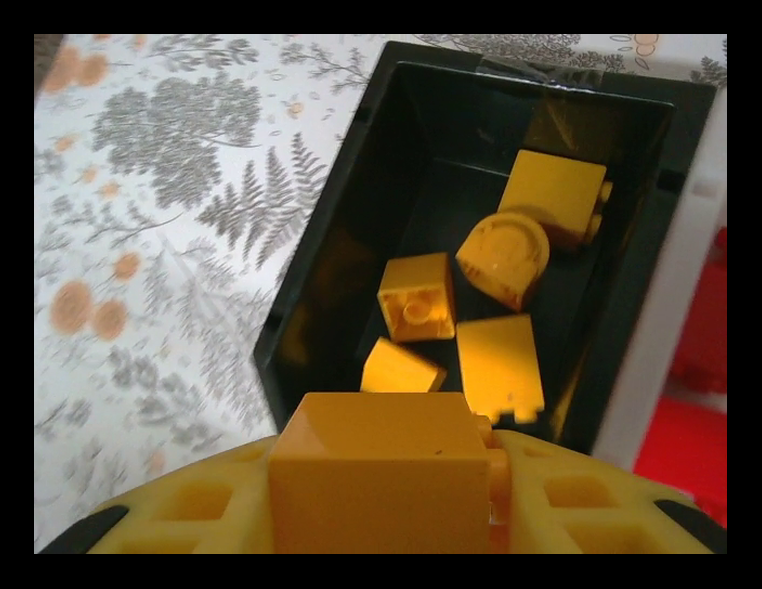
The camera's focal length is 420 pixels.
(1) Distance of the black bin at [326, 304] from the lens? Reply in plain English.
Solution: 183 mm from the camera.
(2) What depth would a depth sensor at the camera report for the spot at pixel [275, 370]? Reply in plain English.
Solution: Somewhere near 164 mm.
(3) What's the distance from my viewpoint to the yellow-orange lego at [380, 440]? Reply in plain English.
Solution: About 75 mm from the camera.
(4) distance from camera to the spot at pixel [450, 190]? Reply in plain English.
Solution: Depth: 232 mm.
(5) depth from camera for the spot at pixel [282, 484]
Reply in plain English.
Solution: That's 71 mm.
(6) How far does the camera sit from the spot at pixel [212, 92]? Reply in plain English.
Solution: About 305 mm from the camera.
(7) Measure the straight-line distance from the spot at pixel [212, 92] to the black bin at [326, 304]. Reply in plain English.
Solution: Estimated: 219 mm.
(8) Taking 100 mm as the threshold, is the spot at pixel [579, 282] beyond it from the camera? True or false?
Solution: true
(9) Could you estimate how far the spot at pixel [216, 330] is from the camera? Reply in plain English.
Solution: Around 264 mm.
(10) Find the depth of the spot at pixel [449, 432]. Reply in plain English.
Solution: Its depth is about 77 mm.
